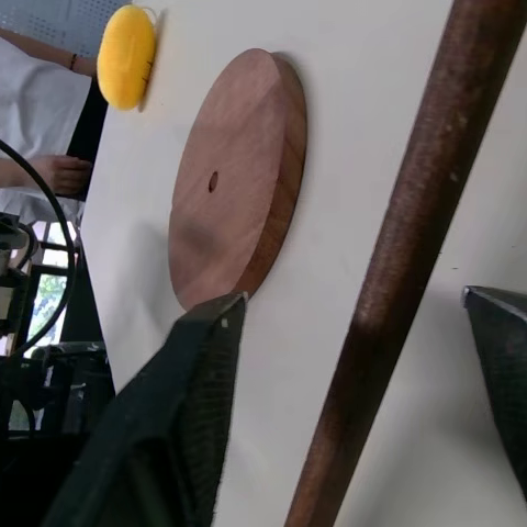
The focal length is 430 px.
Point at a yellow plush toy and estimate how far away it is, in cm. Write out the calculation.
Position in the image: (124, 63)
Opposite edges: (100, 51), (151, 63)
Size in pixels = √((151 − 100)² + (63 − 51)²) = 52 px
Physical size ≈ 5.2 cm
Depth = focal length × physical size / size in pixels = 430 × 5.2 / 52 = 43.0 cm
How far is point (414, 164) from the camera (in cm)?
7.4
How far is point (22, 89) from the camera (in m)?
1.036
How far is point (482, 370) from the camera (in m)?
0.093
